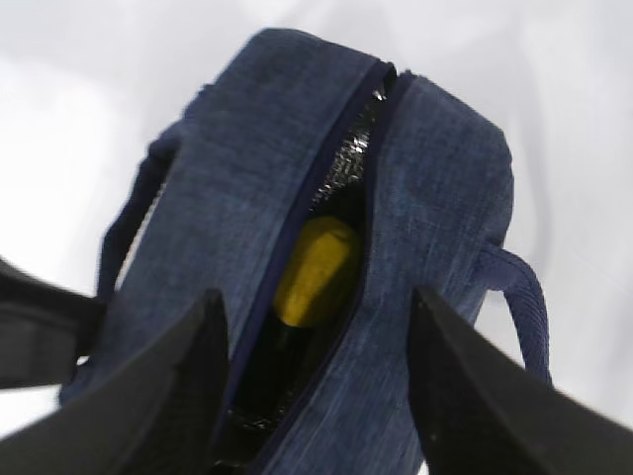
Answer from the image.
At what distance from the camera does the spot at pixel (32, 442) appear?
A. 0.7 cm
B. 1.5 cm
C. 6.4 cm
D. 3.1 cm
C.
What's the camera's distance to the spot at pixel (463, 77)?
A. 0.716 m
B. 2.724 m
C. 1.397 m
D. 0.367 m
D.
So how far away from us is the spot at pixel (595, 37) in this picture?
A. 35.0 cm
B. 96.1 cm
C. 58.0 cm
A.
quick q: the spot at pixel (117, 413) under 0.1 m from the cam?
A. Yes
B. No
A.
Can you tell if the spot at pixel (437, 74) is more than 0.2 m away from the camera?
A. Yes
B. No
A.
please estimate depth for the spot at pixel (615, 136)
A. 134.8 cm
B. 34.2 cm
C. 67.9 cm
B.
